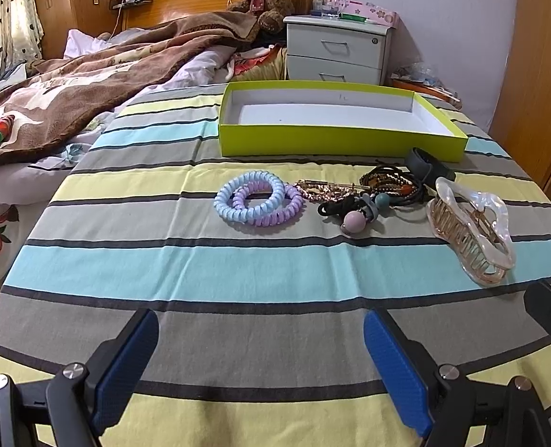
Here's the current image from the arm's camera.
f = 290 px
The surface at (241,43) lies at roughly 39in from the camera.
The depth of the surface at (347,65) is 39in.
The camera sees the surface at (367,233) at a depth of 8in.
Of the surface at (249,69) and the surface at (425,393), the shallower in depth is the surface at (425,393).
From the viewpoint of this photo, the surface at (437,147) is 11in away.
The distance from the camera to the surface at (405,24) is 44in.
The real-world distance between the surface at (437,147) and the surface at (241,43) is approximately 39in.
